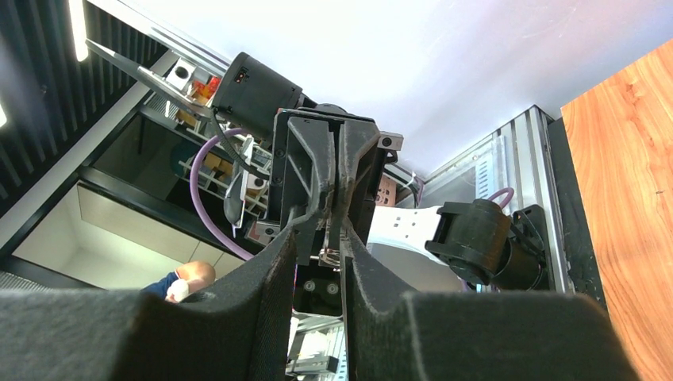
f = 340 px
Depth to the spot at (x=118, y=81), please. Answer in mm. 3826
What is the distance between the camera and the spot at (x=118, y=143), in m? 4.048
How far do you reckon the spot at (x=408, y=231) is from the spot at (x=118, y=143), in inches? 178.1
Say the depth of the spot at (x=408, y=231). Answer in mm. 440
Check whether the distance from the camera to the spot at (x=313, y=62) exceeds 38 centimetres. yes
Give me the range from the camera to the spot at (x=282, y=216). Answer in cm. 22.2
